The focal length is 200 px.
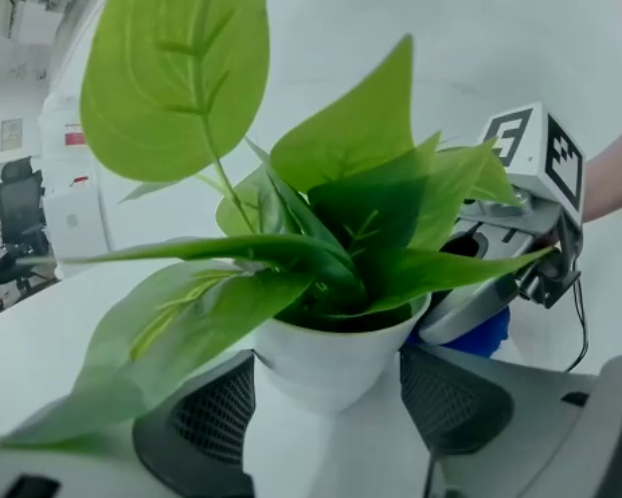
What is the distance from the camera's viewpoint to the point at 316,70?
300 millimetres

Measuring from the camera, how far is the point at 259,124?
372 mm

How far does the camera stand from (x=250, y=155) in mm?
400

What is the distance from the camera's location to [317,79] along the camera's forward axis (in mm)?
305

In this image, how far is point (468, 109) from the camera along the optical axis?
0.232 meters

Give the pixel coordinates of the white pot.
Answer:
(336,349)

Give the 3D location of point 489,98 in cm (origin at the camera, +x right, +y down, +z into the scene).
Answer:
(28.0, -24.6, 21.1)

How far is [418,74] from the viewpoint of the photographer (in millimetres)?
244

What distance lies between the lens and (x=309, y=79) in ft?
1.018

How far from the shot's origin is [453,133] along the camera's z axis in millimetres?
255
